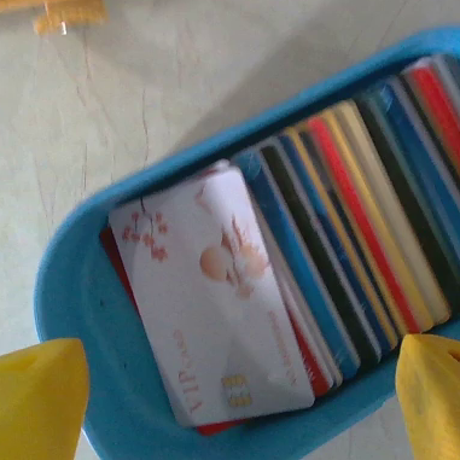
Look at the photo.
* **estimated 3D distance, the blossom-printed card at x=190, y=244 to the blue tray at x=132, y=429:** 6.4cm
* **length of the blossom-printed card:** 8.5cm
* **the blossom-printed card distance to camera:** 16.8cm
